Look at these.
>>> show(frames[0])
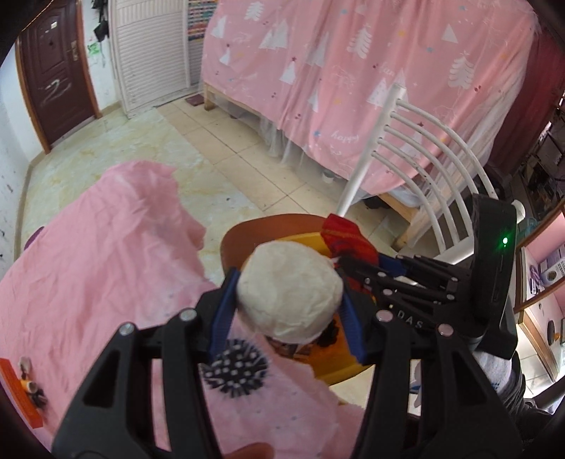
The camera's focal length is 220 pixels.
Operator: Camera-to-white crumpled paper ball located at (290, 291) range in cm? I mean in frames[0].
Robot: 9.1 cm
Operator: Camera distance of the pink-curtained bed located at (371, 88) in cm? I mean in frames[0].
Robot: 82.5 cm
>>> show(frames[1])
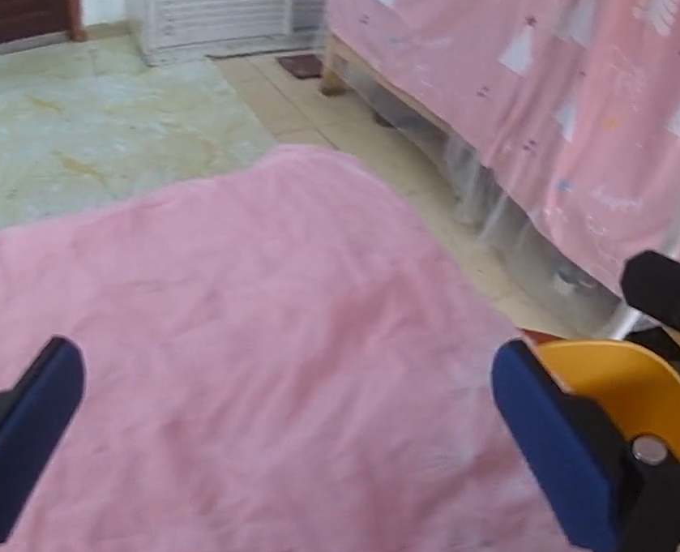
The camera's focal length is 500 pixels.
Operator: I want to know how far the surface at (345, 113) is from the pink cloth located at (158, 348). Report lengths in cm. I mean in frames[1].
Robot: 193.5 cm
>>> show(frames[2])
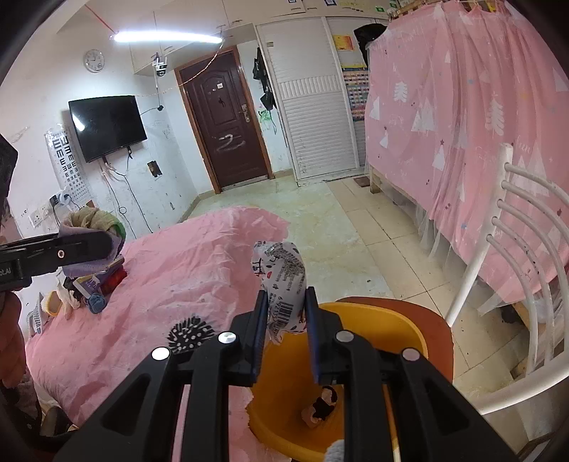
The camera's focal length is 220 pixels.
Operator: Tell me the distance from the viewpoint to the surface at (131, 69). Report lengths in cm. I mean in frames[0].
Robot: 126.2 cm
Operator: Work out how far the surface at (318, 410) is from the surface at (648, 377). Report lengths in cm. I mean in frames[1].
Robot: 38.1 cm
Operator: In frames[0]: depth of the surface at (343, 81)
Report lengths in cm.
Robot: 89.4 cm
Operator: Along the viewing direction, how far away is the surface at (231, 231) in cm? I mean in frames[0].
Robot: 59.8 cm
